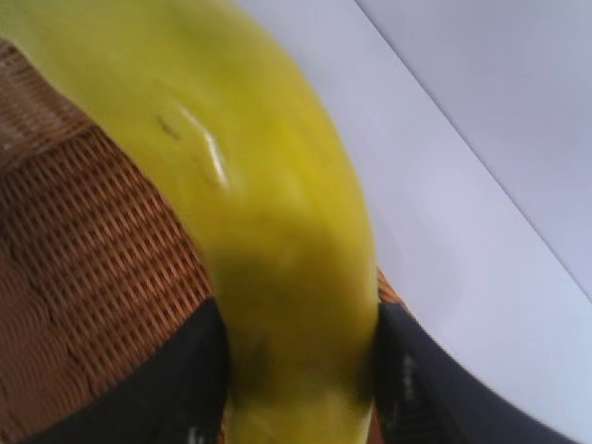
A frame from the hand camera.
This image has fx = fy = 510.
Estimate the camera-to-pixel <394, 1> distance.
38.0 cm.
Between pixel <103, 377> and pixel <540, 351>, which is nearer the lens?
Pixel <103, 377>.
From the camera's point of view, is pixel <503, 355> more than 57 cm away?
No.
